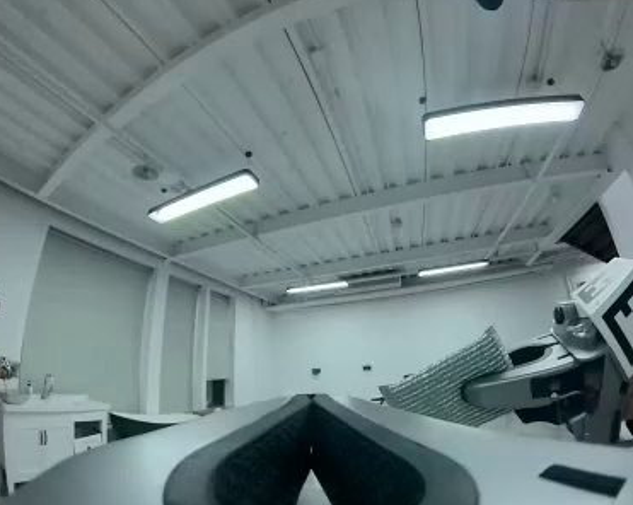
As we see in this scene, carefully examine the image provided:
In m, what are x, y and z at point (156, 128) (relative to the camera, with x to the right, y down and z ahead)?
(-1.258, -0.999, 1.715)

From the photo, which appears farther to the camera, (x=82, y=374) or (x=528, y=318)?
(x=528, y=318)

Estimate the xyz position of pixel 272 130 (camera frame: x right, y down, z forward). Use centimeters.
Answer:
(-34.6, -97.7, 191.7)

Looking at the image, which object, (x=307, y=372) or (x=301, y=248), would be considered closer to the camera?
(x=301, y=248)

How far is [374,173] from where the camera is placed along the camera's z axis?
97.72 inches

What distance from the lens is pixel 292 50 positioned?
134.1cm

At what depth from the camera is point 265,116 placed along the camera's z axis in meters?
1.792

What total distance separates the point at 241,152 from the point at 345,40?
47.88 inches

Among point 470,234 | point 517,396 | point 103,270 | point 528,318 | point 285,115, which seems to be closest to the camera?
point 517,396

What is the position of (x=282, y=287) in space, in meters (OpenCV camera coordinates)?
(-0.731, 0.752, 5.390)

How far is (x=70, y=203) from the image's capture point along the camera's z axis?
6.848 ft

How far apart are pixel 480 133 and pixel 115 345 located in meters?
4.634

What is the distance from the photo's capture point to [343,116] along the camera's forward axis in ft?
6.050

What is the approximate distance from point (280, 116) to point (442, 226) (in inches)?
111.26

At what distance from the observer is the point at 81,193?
2.159m

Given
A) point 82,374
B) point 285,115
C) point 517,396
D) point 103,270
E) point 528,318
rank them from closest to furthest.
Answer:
point 517,396, point 285,115, point 82,374, point 103,270, point 528,318

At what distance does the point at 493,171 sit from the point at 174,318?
4.743 meters

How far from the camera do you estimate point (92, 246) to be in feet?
8.346

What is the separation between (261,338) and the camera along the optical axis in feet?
17.979

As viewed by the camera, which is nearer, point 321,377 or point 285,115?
point 285,115

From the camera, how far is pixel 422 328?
16.311 ft

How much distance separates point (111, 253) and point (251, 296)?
3.145 meters

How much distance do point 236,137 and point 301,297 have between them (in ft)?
14.023
